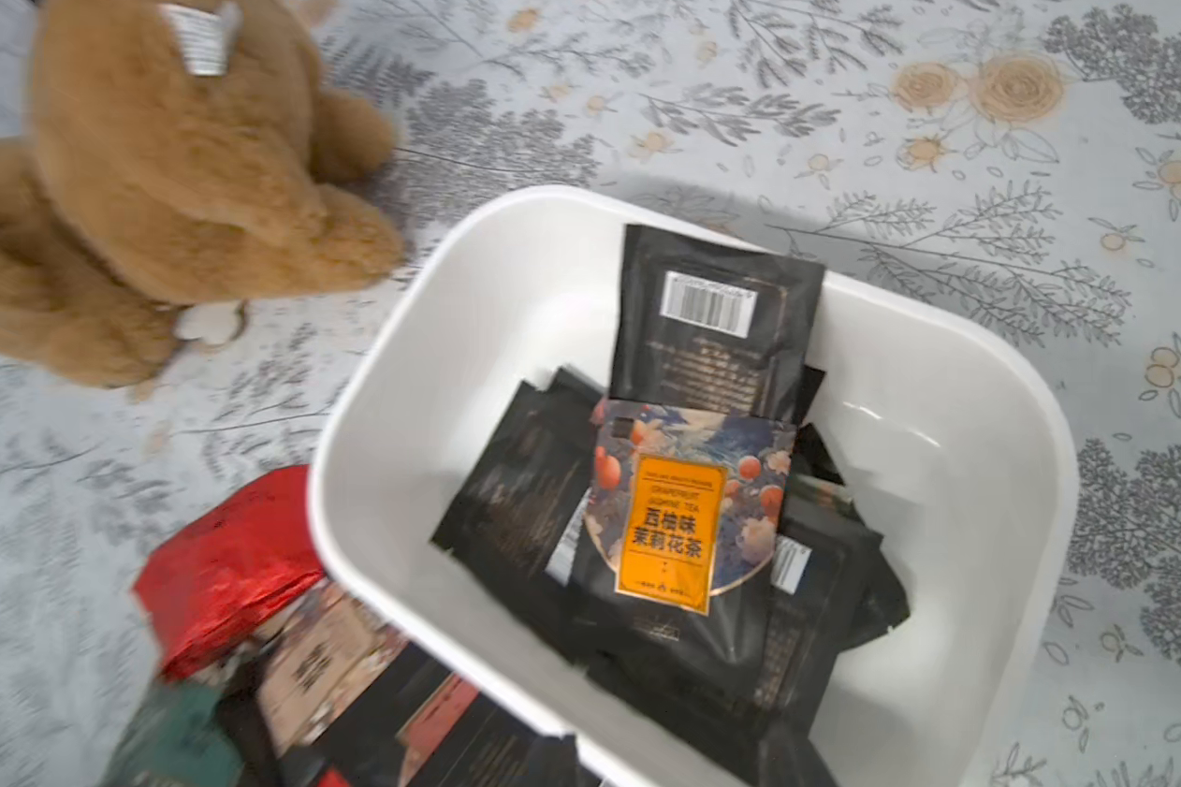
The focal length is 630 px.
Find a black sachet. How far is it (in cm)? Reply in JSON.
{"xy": [719, 309], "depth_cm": 23.1}
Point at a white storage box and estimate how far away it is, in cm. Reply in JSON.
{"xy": [937, 415], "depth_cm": 23.8}
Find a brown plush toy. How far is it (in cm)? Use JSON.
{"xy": [182, 165], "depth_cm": 26.3}
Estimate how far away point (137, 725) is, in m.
0.285
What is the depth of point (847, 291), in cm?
21.3
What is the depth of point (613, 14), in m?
0.381
